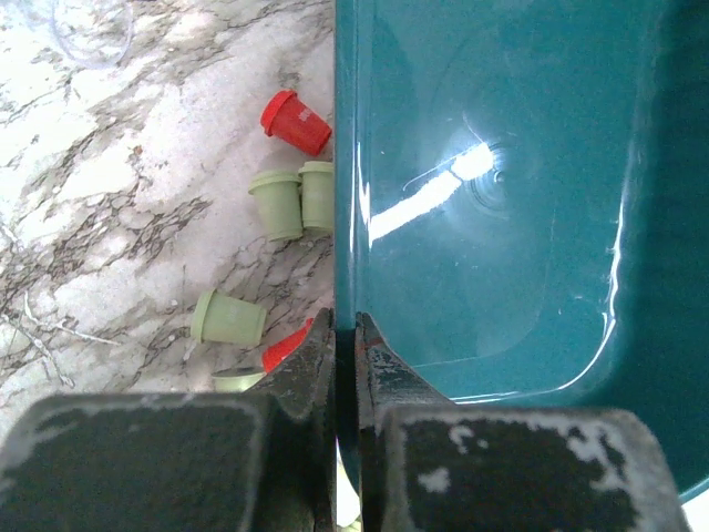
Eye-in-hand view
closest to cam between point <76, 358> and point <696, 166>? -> point <696, 166>
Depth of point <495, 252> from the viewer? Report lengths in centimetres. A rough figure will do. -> 20
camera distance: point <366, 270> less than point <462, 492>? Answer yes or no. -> no
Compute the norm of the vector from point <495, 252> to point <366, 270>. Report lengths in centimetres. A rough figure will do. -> 6
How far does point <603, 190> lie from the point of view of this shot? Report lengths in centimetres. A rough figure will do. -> 20
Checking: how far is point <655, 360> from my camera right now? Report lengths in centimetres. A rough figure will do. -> 19
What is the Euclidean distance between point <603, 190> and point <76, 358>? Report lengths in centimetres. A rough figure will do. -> 33
